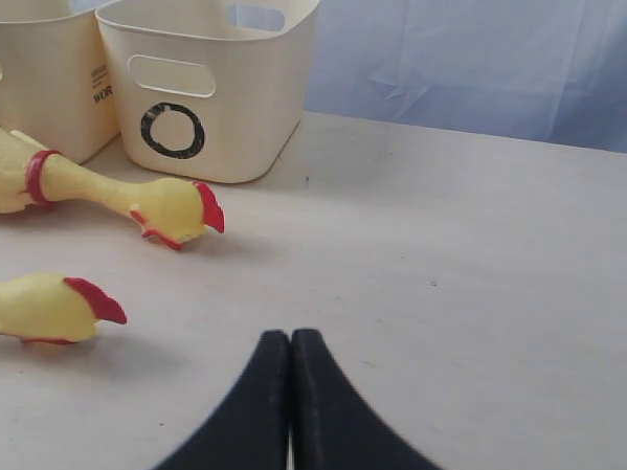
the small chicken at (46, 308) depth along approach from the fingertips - 16.4 centimeters
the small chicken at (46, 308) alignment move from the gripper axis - left by 13.8 centimeters, then down by 7.5 centimeters
